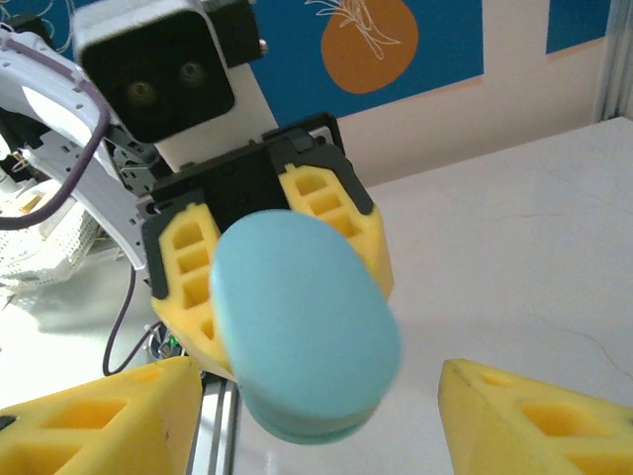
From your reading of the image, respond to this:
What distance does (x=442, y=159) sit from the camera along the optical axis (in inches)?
31.33

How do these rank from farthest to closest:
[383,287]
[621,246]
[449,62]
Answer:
[449,62]
[621,246]
[383,287]

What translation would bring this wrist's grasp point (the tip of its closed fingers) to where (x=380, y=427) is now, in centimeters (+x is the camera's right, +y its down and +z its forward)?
(6.9, 16.9, 31.8)

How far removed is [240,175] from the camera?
0.162m

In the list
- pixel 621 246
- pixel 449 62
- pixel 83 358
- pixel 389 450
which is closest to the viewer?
pixel 389 450

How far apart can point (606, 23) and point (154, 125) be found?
0.819 m

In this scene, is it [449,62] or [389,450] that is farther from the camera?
[449,62]

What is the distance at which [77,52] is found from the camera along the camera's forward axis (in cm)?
11.1

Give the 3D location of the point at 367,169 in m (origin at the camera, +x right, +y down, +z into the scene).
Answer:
(0.108, -0.139, 0.798)

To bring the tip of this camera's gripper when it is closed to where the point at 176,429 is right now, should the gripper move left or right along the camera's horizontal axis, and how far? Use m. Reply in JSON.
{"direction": "left", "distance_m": 0.030}

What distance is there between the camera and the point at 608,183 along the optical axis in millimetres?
581

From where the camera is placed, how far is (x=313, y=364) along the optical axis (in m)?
0.087

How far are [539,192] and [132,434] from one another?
678 mm

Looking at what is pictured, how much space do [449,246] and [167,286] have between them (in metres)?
0.516

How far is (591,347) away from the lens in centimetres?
41.0

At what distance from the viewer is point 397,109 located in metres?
0.722

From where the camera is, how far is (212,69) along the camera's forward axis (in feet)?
0.430

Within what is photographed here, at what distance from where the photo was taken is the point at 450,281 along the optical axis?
0.530 meters

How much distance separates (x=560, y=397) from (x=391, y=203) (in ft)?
2.097

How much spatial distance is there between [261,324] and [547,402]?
0.060 m

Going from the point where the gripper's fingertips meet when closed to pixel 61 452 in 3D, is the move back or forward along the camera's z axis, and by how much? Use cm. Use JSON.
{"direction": "back", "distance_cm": 3.6}

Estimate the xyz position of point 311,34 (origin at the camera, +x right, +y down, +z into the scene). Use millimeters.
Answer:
(-6, -333, 632)

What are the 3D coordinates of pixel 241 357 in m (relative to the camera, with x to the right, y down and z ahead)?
(-0.017, 0.028, 0.089)

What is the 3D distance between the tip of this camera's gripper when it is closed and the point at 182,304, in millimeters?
52

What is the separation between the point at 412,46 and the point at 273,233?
66.1cm

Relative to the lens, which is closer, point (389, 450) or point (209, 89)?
point (209, 89)

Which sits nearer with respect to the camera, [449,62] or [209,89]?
[209,89]
